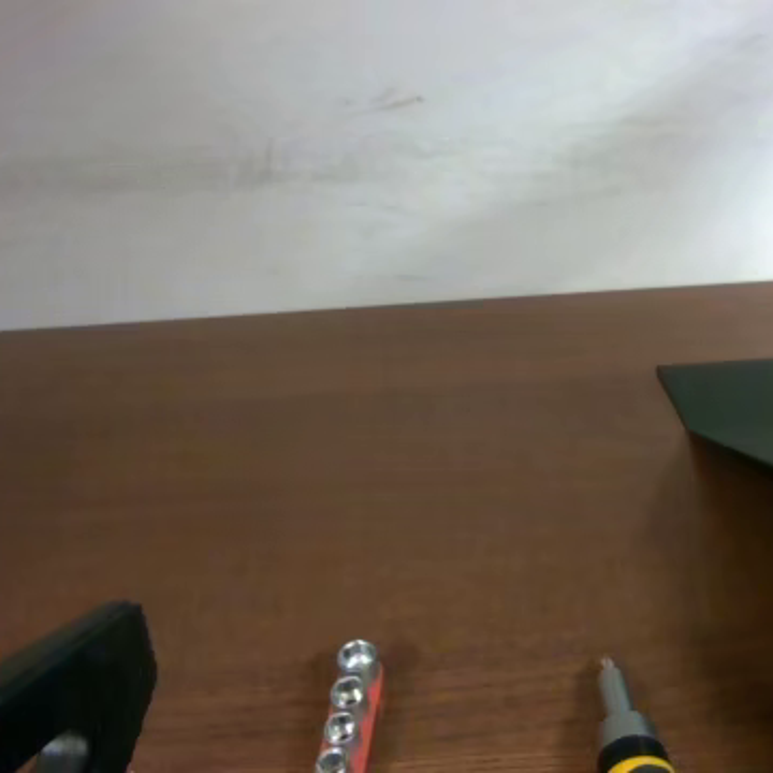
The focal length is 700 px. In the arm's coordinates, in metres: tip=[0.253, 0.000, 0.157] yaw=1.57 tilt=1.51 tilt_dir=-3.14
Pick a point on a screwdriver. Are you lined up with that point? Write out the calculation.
Screwdriver: at (634, 731)
Where the gripper would land if lowered vertically: below the image
Error right in the image ~ 0.044 m
Error up in the image ~ 0.083 m
Image right, in the arm's axes = (cos(yaw), sin(yaw)) = (cos(1.57), sin(1.57)) = (0.001, 1.000)
Image up, in the arm's axes = (-sin(yaw), cos(yaw)) = (-1.000, 0.001)
Move = error right * image right + error up * image up = 0.044 * (0.001, 1.000) + 0.083 * (-1.000, 0.001) = (-0.083, 0.044) m
Target = tip + move = (0.253, 0.000) + (-0.083, 0.044) = (0.170, 0.044) m
Distance to move = sqrt((-0.083)**2 + 0.044**2) = 0.094 m
Lined up (within 0.02 m)? 0.094 >= 0.02, so no
